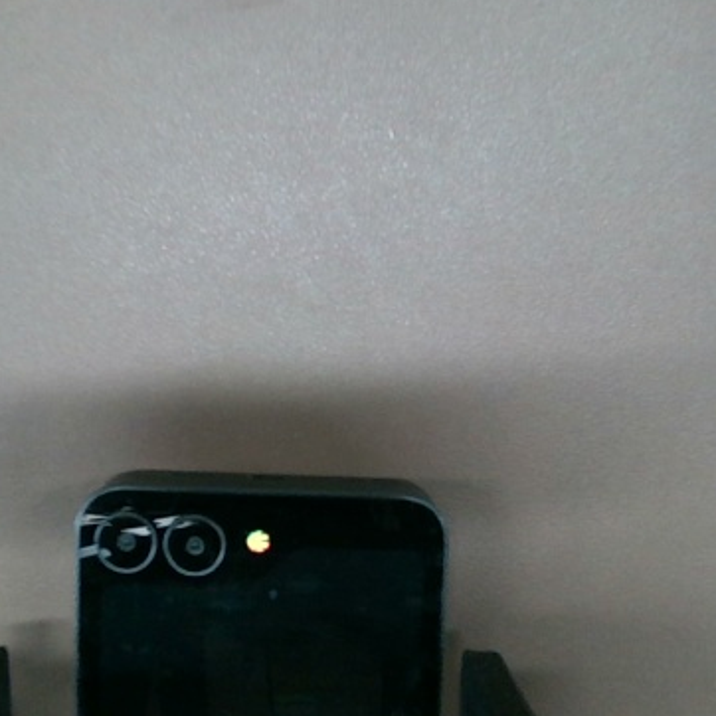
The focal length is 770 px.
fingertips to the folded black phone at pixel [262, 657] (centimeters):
2.3
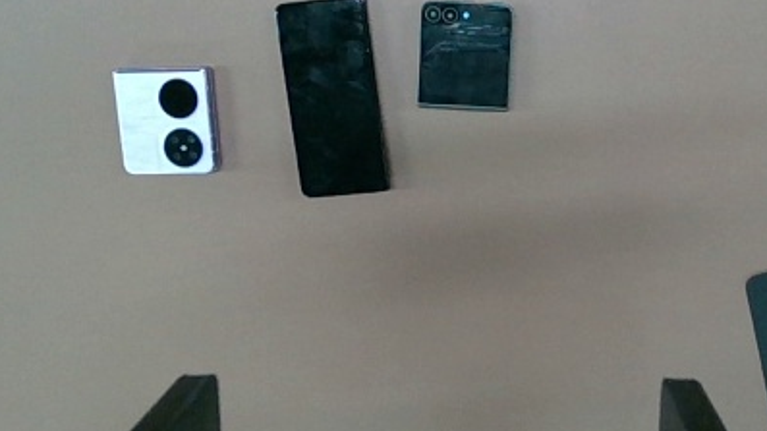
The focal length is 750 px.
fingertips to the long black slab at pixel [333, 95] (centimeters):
44.9
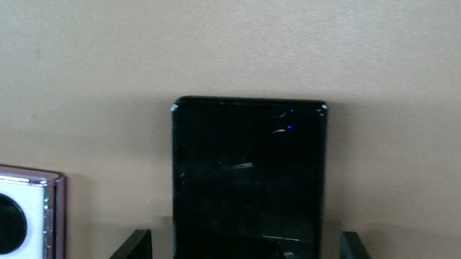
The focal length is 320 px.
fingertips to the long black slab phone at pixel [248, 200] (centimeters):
3.0
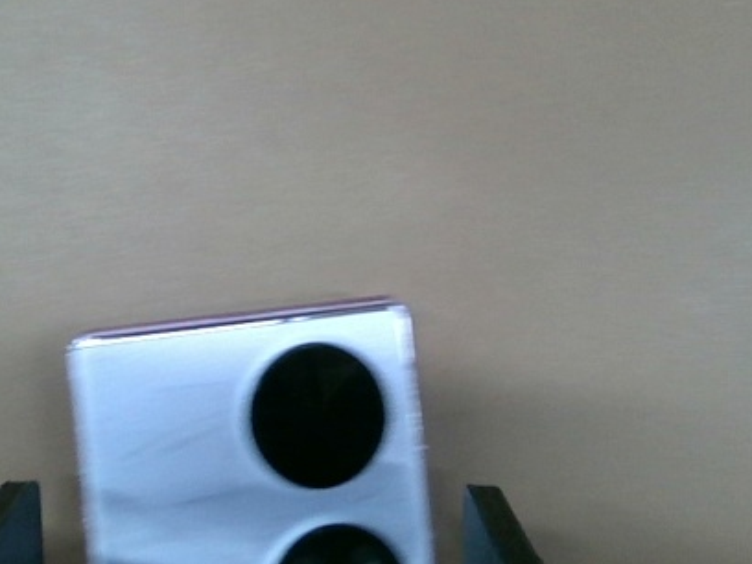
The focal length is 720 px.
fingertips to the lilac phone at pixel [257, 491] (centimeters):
1.1
